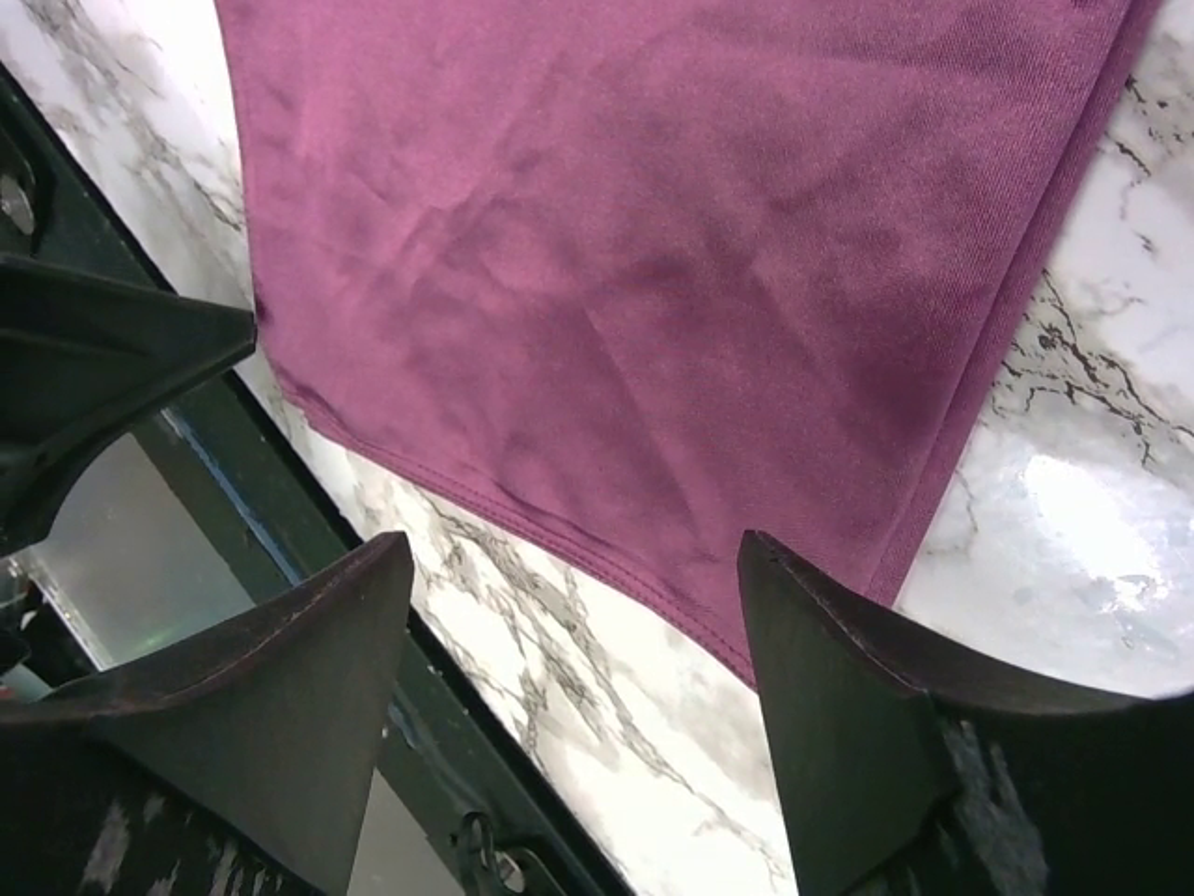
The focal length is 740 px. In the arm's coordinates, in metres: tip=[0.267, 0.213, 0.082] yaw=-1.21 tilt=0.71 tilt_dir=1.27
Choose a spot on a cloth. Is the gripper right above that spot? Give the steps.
Cloth: pixel (657, 279)
Where the gripper would land: (715, 433)
Offset right in the picture ≈ -0.019 m
Offset up in the picture ≈ 0.039 m
Picture right, in the arm's axes = (cos(yaw), sin(yaw)) = (cos(-1.21), sin(-1.21)) = (0.353, -0.936)
Picture up, in the arm's axes = (-sin(yaw), cos(yaw)) = (0.936, 0.353)
Move = offset right × picture right + offset up × picture up = -0.019 × (0.353, -0.936) + 0.039 × (0.936, 0.353) = (0.030, 0.032) m
Goal = tip + move = (0.267, 0.213) + (0.030, 0.032) = (0.297, 0.245) m
Distance to move = √(0.030² + 0.032²) = 0.044 m
Lined up (within 0.02 m)? 0.044 ≥ 0.02, so no
